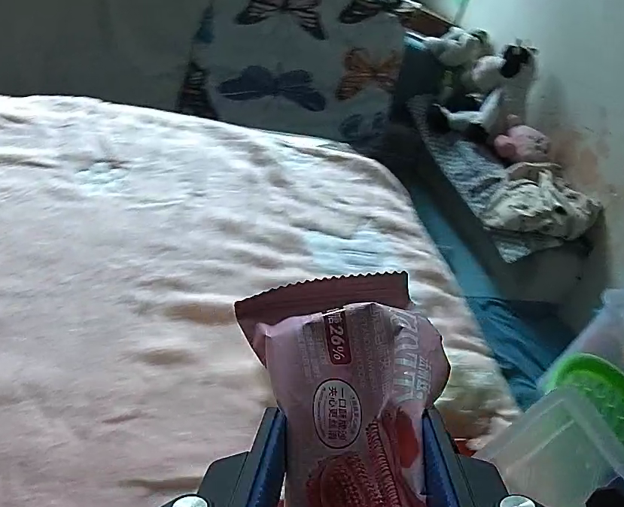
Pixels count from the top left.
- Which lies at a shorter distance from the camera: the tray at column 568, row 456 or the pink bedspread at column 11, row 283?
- the tray
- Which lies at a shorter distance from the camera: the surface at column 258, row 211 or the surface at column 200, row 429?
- the surface at column 200, row 429
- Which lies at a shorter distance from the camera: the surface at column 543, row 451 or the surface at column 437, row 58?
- the surface at column 543, row 451
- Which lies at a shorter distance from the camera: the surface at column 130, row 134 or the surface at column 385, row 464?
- the surface at column 385, row 464
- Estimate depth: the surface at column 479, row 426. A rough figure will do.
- 25 cm
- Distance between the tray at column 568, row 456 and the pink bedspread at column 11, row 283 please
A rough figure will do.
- 33 cm
